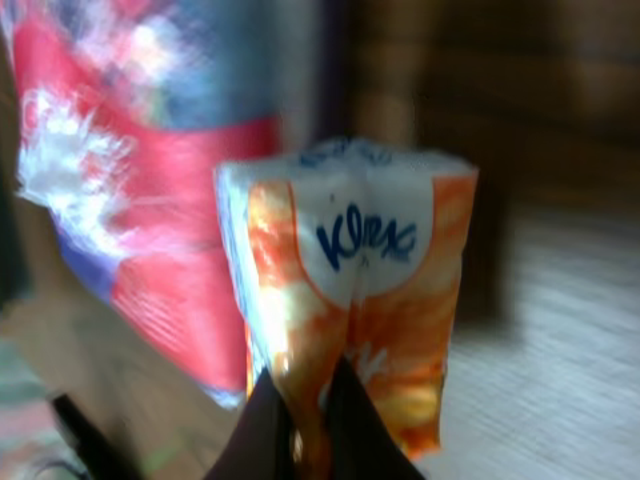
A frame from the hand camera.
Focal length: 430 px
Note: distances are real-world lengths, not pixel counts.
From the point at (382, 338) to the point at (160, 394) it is 27.6 cm.
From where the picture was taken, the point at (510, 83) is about 9.7 cm away.
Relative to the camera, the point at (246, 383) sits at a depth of 11.9 cm.
